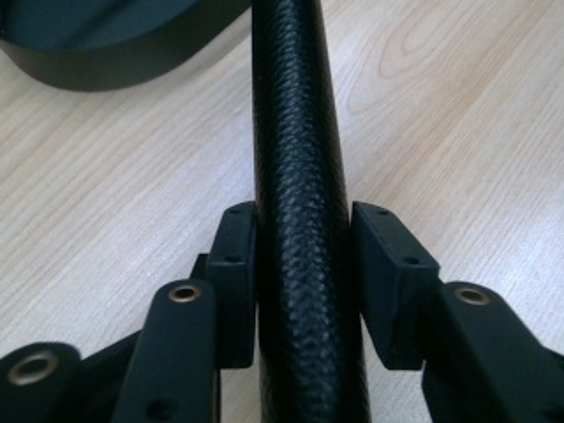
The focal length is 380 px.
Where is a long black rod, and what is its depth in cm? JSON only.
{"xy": [312, 376], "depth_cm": 7.8}
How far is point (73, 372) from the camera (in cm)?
5.5
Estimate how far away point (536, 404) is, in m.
0.047
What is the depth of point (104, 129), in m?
0.207
